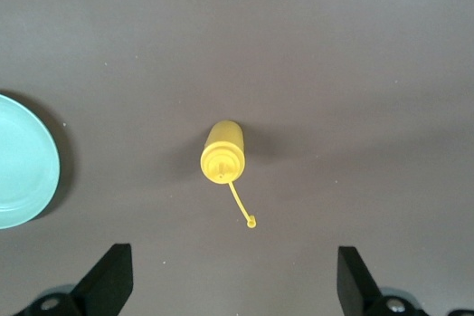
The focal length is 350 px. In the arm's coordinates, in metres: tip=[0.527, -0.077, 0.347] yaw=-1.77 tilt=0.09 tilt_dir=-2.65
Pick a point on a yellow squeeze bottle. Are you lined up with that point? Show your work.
Yellow squeeze bottle: pixel (223, 154)
Going straight down, the gripper lands at: (237, 142)
Offset right in the picture ≈ -0.014 m
Offset up in the picture ≈ -0.005 m
Picture right, in the arm's axes = (cos(yaw), sin(yaw)) = (cos(-1.77), sin(-1.77)) = (-0.198, -0.980)
Picture up, in the arm's axes = (-sin(yaw), cos(yaw)) = (0.980, -0.198)
Move = offset right × picture right + offset up × picture up = -0.014 × (-0.198, -0.980) + (-0.005) × (0.980, -0.198) = (-0.002, 0.015) m
New position = tip + move = (0.527, -0.077) + (-0.002, 0.015) = (0.525, -0.062) m
Distance to move = √((-0.002)² + 0.015²) = 0.015 m
Lined up (within 0.02 m)? 0.015 < 0.02, so yes
